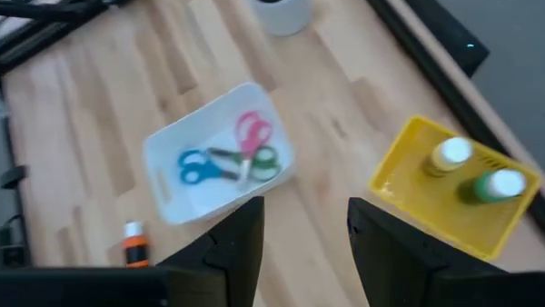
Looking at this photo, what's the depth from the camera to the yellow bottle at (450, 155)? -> The distance between the camera and the yellow bottle at (450, 155) comes out to 302 mm.
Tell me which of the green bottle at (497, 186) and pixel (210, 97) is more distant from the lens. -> Of the green bottle at (497, 186) and pixel (210, 97), the more distant from the viewpoint is pixel (210, 97).
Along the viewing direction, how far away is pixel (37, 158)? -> The depth of pixel (37, 158) is 587 mm.
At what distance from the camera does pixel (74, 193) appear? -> The distance between the camera and pixel (74, 193) comes out to 542 mm.
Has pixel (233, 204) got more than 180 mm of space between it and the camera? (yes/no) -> Yes
